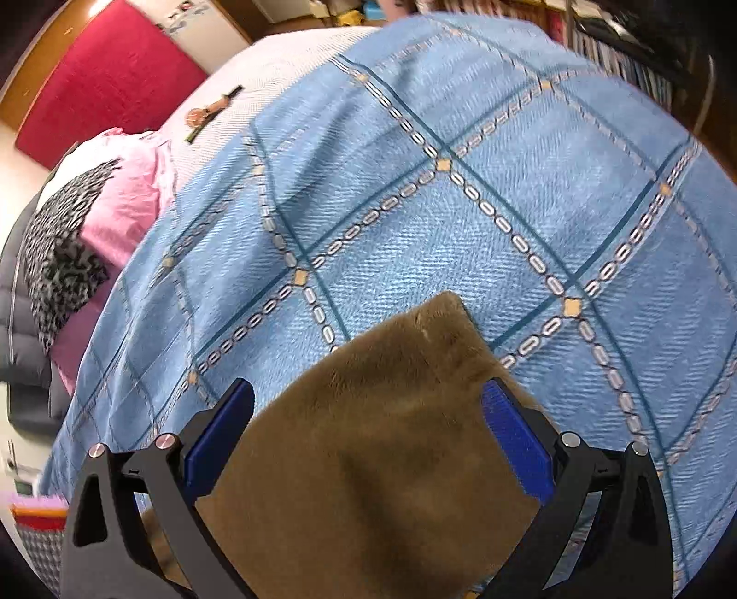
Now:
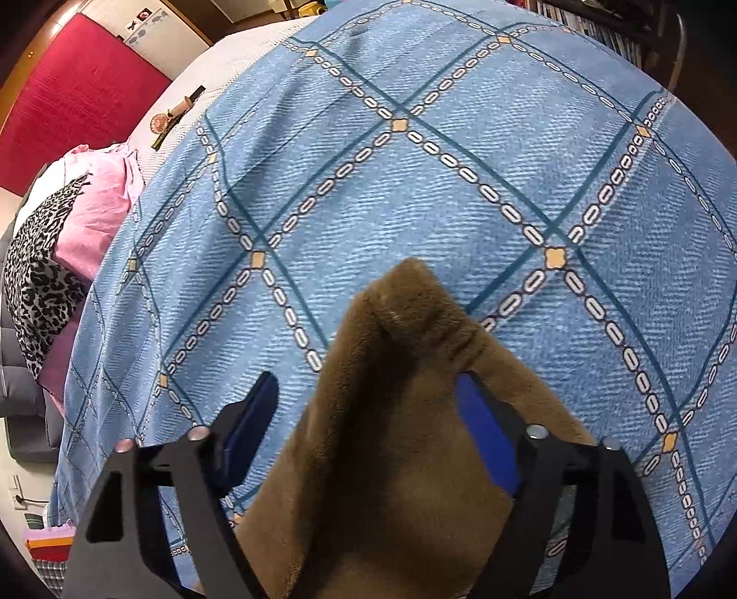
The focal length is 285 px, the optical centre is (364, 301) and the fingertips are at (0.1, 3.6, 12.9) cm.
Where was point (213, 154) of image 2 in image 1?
[260, 166]
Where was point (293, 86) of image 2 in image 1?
[343, 110]
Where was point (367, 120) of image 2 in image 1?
[414, 156]
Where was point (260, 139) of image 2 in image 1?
[310, 161]
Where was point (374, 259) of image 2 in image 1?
[411, 292]
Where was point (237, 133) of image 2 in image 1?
[286, 150]
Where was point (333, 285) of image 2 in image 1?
[371, 311]
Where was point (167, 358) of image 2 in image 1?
[200, 357]
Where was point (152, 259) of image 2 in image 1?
[190, 259]
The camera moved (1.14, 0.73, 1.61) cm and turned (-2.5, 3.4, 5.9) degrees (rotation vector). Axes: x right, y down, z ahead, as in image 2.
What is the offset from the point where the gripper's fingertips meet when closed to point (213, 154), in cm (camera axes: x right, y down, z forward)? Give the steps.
In image 1: (260, 166)
Lens distortion: too large to triangulate
Depth ≈ 19.5 cm
Right of the camera ≈ -12.9 cm
Down from the camera ≈ -12.6 cm
From the fingertips = (right, down, depth) − fingertips = (-12.9, -12.6, 19.5) − (0.1, 3.6, 12.9) = (-13.0, -16.2, 6.6) cm
If I closed now, would that point be between the fingertips? no
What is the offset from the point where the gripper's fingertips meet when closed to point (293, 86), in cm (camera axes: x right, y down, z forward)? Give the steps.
In image 1: (343, 110)
Lens distortion: too large to triangulate
Depth ≈ 17.7 cm
Right of the camera ≈ -5.8 cm
Down from the camera ≈ -17.5 cm
From the fingertips = (right, down, depth) − fingertips = (-5.8, -17.5, 17.7) − (0.1, 3.6, 12.9) = (-5.9, -21.1, 4.8) cm
If I closed now, would that point be between the fingertips? no
